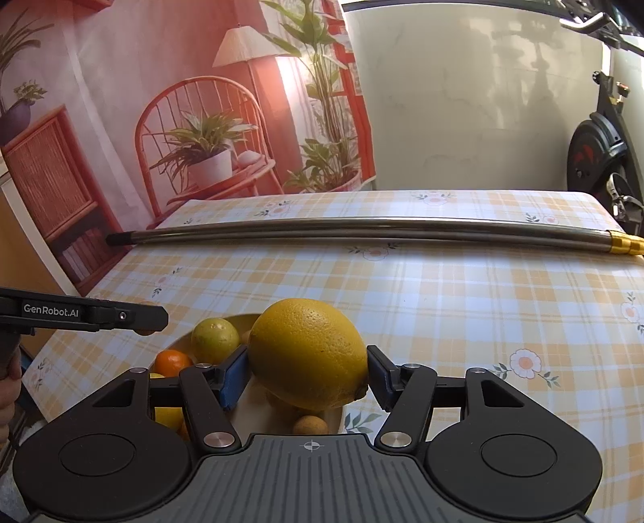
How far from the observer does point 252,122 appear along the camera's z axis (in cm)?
83.0

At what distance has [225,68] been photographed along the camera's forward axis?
694mm

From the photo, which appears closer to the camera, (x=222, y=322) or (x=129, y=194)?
(x=222, y=322)

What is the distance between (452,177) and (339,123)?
0.640 metres

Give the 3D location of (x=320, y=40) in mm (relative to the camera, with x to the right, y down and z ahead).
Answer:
(40, -877, 831)

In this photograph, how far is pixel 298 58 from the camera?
32.21 inches

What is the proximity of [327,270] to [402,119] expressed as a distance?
1173 mm

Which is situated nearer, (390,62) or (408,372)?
(408,372)

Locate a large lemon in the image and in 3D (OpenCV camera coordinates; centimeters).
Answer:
(308, 354), at (0.0, 2.7, 10.9)

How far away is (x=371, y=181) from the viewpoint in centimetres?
128.0

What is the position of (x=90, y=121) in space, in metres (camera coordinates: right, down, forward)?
(-0.551, -0.404, 0.523)

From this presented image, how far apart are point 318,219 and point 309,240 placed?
0.034 metres

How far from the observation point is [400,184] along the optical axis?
4.584 ft

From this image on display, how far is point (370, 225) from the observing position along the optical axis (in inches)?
14.61

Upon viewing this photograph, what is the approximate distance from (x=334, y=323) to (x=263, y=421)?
14.8 centimetres

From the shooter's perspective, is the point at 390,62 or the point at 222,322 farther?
the point at 390,62

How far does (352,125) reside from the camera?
107.6 centimetres

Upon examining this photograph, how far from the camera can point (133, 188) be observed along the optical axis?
68.3 cm
